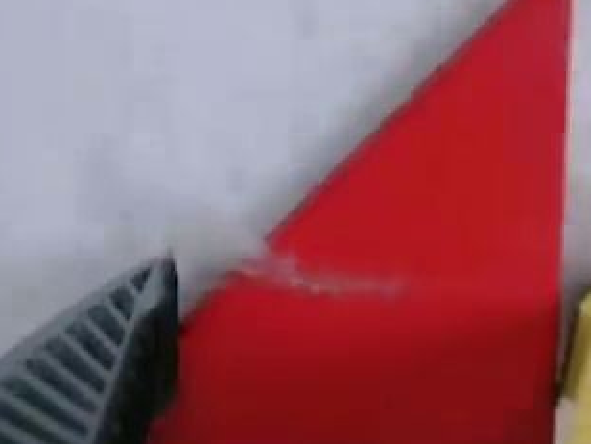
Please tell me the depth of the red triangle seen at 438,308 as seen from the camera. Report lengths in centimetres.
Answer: Roughly 12.1 centimetres.
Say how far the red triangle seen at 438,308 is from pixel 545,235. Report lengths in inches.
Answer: Roughly 0.7 inches.
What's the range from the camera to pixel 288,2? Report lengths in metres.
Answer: Roughly 0.117 metres.
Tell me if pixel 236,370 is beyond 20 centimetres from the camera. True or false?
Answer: False.
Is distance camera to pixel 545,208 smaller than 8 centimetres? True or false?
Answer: False.
